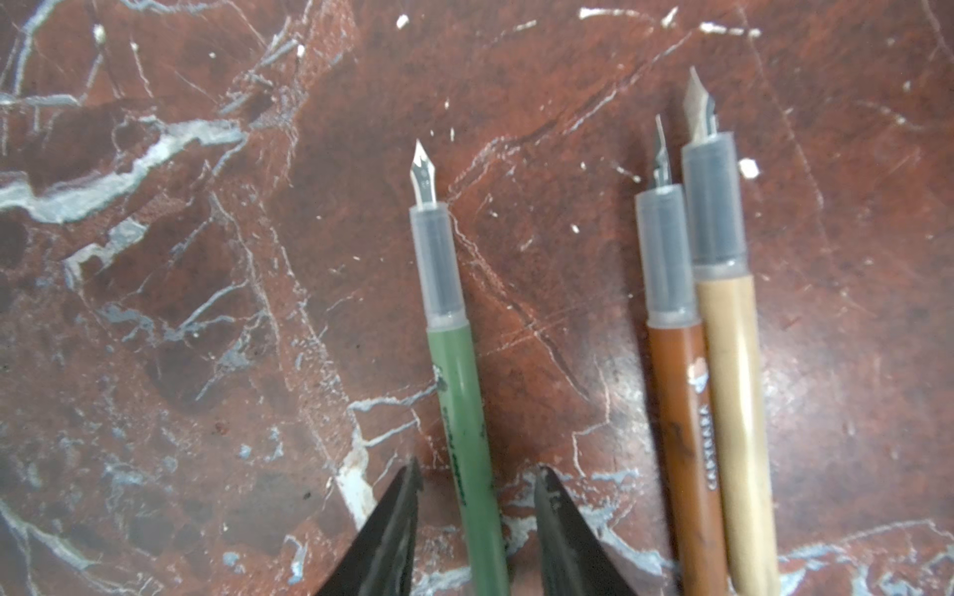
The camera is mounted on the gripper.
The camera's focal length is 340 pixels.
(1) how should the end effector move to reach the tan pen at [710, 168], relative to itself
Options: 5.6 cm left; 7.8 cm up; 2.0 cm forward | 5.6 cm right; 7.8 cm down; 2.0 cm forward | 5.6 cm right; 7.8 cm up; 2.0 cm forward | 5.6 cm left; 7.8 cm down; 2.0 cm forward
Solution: 5.6 cm right; 7.8 cm up; 2.0 cm forward
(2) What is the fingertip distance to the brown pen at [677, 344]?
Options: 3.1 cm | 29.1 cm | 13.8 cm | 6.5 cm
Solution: 6.5 cm
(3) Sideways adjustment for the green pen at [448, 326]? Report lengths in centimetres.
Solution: 0.6 cm left
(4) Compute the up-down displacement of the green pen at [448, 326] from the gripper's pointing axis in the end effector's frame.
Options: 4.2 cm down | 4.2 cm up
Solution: 4.2 cm up
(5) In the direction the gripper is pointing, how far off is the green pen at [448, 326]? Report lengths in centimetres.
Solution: 1.3 cm
